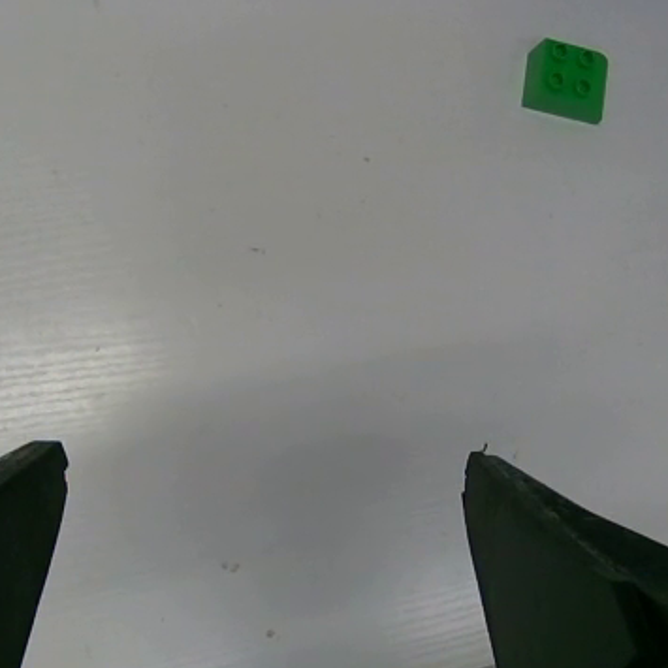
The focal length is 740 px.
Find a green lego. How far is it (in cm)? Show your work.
Position in the image: (567, 76)
Edges: (526, 71), (605, 89)
Apparent size = √((605 - 526)² + (89 - 71)²) = 81 px
Actual size ≈ 4.5 cm
Distance from the camera = focal length × actual size / apparent size = 740 × 4.5 / 81 = 41.1 cm
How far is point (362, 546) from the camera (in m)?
0.38
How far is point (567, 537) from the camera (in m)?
0.10
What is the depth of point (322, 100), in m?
0.39
